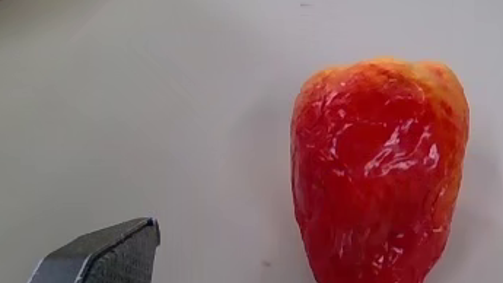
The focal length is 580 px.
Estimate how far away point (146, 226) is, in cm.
9.8
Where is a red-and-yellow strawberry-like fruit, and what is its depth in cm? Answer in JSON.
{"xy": [379, 126], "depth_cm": 15.6}
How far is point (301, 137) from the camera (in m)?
0.16
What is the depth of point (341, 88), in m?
0.16
